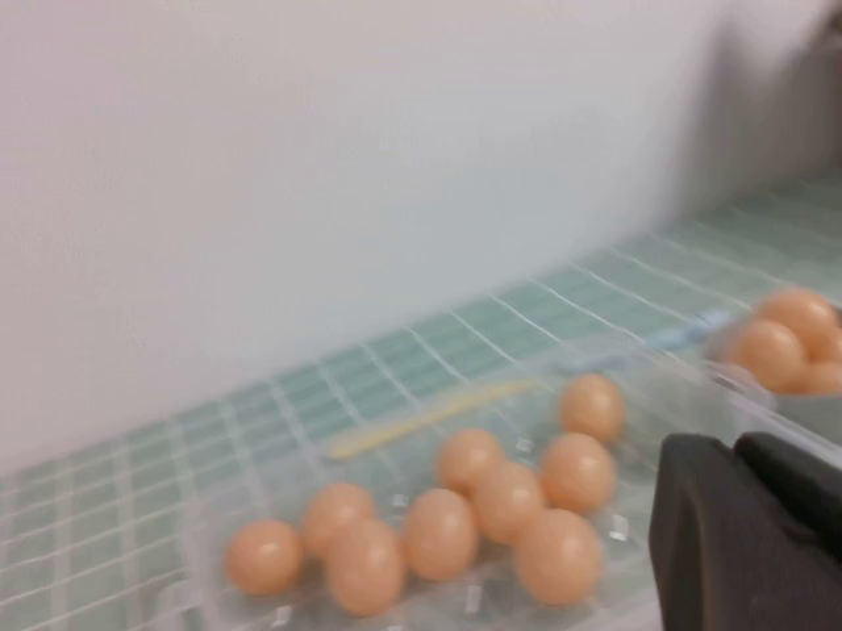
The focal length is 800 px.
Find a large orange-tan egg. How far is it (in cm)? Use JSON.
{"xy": [440, 525], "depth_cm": 43.5}
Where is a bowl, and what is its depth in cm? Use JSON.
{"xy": [817, 413], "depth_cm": 43.7}
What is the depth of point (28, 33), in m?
0.574
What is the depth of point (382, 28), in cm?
65.7
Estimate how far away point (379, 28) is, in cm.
65.6
